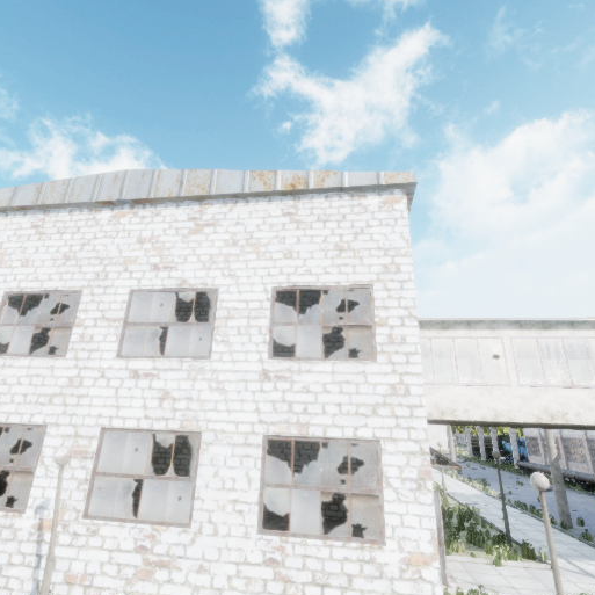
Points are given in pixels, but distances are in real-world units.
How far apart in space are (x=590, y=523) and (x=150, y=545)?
893 inches

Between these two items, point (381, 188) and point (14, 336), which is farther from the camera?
point (14, 336)

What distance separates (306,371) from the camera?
989 cm

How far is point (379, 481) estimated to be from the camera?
29.2 ft

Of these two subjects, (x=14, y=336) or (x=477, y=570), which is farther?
(x=14, y=336)

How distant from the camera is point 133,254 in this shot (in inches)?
466

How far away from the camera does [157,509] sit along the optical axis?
16440 mm

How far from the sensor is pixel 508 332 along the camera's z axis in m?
12.0

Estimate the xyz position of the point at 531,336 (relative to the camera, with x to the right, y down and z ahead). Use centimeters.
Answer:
(735, 120, 1189)

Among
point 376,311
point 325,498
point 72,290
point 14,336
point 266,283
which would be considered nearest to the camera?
point 376,311

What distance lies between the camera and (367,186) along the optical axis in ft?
36.6

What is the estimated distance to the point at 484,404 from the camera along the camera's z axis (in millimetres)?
11470

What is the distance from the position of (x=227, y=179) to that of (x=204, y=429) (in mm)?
7600

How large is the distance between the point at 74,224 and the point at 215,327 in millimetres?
6610

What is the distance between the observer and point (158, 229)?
1202cm

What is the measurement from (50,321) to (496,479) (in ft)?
135

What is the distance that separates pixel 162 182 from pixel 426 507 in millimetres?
11881

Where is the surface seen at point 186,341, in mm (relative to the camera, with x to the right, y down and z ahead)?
(-6181, 2377, 20576)

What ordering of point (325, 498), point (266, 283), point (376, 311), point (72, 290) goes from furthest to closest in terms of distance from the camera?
1. point (325, 498)
2. point (72, 290)
3. point (266, 283)
4. point (376, 311)

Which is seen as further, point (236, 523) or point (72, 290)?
point (72, 290)

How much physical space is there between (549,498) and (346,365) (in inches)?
1098

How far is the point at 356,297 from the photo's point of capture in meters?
20.0

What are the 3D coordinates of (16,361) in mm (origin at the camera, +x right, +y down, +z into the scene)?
(-8480, 1893, 11168)
